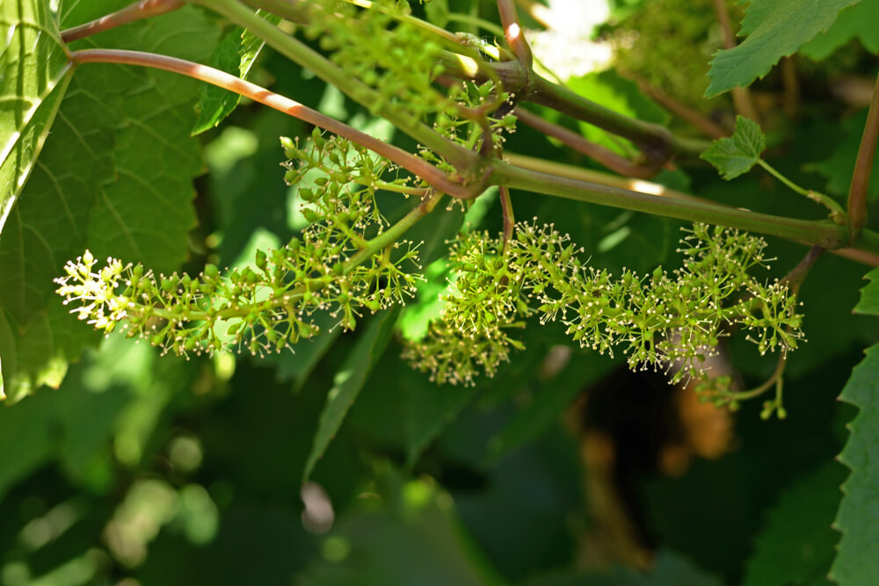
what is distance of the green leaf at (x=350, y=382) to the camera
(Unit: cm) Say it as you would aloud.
Thirty-four centimetres
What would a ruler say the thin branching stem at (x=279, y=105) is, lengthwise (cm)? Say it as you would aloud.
Ten centimetres
